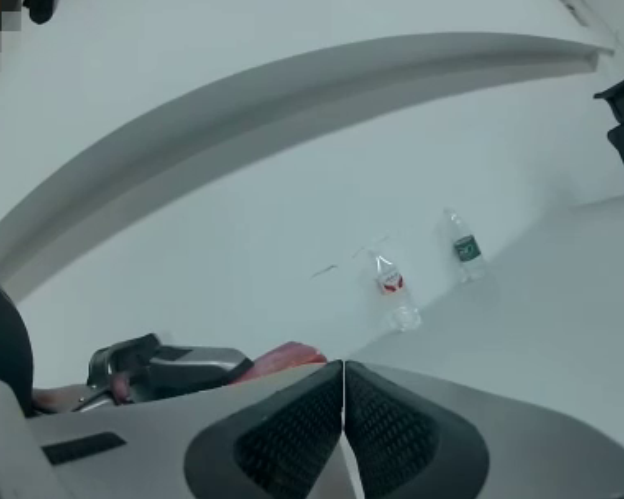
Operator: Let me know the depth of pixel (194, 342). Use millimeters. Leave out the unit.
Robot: 599
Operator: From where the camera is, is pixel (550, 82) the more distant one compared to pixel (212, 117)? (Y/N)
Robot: Y.
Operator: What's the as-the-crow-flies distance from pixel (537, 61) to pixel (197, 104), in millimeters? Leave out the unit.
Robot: 1665
